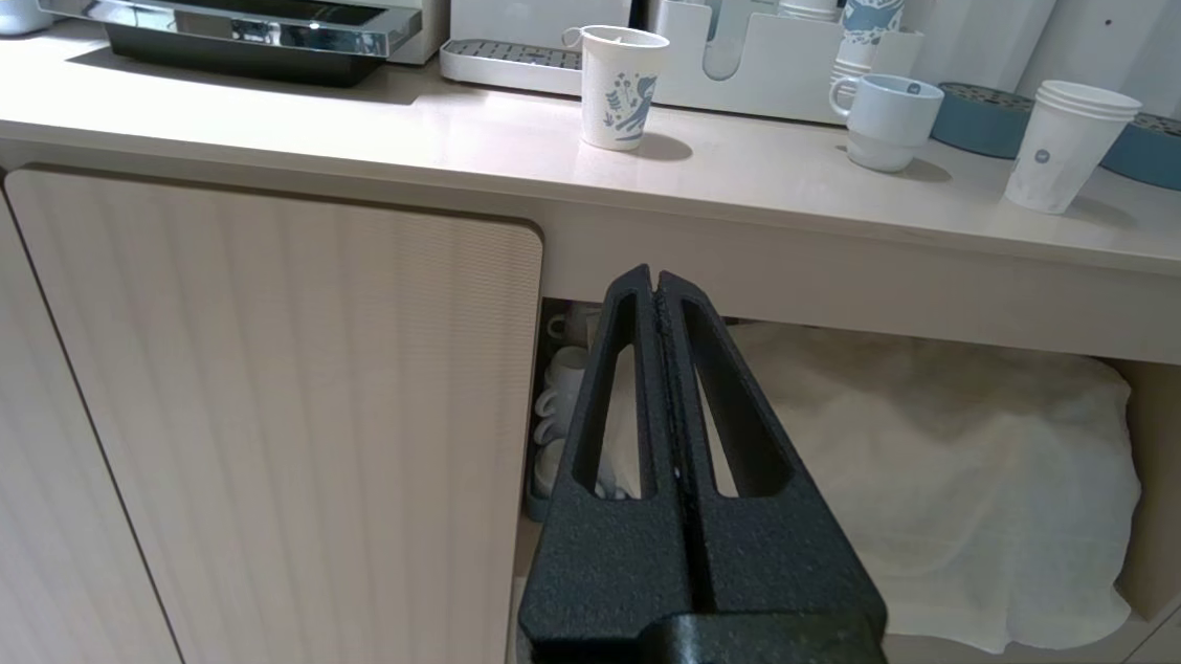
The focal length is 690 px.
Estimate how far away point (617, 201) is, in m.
0.53
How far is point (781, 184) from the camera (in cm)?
57.5
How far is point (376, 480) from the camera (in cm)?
67.7
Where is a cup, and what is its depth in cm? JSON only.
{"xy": [620, 49], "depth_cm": 53.5}
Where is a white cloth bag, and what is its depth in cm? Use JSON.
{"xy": [959, 440], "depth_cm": 80.9}
